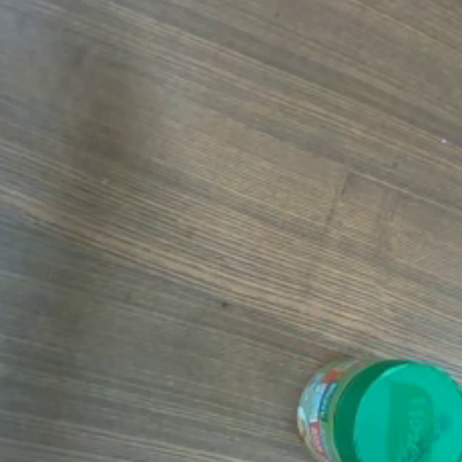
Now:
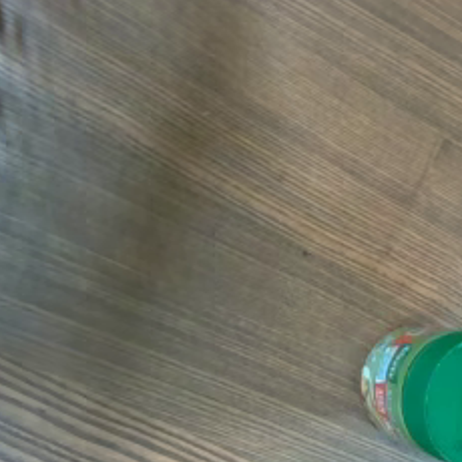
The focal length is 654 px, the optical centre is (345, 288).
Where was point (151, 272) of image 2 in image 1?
[70, 346]
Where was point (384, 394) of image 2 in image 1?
[319, 433]
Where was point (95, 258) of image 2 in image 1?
[9, 341]
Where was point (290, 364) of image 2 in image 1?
[224, 416]
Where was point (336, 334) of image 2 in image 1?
[267, 379]
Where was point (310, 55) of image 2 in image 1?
[203, 109]
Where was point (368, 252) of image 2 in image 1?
[288, 293]
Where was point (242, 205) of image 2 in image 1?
[154, 266]
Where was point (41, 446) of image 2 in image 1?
out of view
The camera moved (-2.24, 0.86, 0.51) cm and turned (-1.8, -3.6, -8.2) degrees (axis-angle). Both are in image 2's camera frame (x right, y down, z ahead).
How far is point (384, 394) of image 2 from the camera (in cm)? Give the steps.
In image 1: (319, 433)
Lens distortion: small
Corrected for the turn = (319, 433) rotated by (1.8, 3.6, 8.2) degrees = (341, 409)
Parallax in x = 341 - 384 = -43 px
Pixels from centre = 341 - 345 = -4 px
Depth = (focal length · move right - pixels from centre · move ahead) / parallax = (654 · (-2.24) - (-4) · 0.51) / (-43) = (-1464.96 - (-2.04)) / (-43) = -1462.92 / (-43) = 34.0 cm
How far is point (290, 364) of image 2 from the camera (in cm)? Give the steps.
In image 1: (224, 416)
Lens distortion: small
Corrected for the turn = (224, 416) rotated by (1.8, 3.6, 8.2) degrees = (251, 378)
Parallax in x = 251 - 290 = -39 px
Pixels from centre = 251 - 345 = -94 px
Depth = (focal length · move right - pixels from centre · move ahead) / parallax = (654 · (-2.24) - (-94) · 0.51) / (-39) = (-1464.96 - (-47.94)) / (-39) = -1417.02 / (-39) = 36.3 cm
